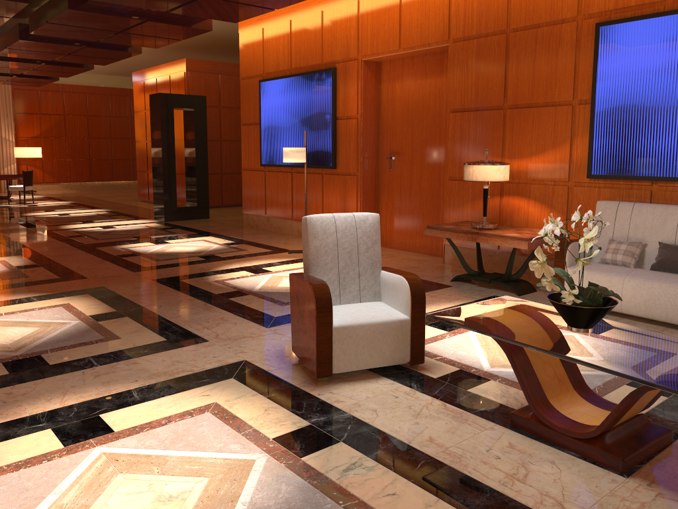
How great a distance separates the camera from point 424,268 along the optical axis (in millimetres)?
7006

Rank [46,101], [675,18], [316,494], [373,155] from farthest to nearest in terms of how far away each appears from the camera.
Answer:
[46,101] → [373,155] → [675,18] → [316,494]

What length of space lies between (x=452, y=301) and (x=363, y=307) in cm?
191

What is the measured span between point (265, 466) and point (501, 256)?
4.65 metres

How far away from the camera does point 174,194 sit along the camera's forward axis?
11646 mm

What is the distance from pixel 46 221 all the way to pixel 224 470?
10.7 metres

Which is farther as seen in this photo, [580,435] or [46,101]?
[46,101]

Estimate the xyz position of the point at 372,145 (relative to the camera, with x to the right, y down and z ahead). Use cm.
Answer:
(48, -122, 838)

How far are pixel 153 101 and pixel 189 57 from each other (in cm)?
673

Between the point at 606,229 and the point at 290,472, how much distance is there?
400 cm

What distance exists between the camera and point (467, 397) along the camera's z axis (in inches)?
131

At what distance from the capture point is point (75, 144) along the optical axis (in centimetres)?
2125

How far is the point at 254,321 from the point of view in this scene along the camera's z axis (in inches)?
189

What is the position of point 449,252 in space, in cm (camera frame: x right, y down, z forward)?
(136, 26, 722)

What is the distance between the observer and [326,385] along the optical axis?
3.50 metres

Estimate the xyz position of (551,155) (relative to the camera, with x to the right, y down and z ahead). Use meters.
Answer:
(2.18, -0.78, 6.02)

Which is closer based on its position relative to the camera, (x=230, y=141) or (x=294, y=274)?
(x=294, y=274)

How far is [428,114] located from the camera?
7.72 meters

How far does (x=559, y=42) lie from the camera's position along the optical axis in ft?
19.2

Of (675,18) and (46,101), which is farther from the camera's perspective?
(46,101)

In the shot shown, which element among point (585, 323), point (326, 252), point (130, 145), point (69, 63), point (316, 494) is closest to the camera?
point (316, 494)

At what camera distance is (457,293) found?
18.9ft

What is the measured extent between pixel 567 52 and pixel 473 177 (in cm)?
154
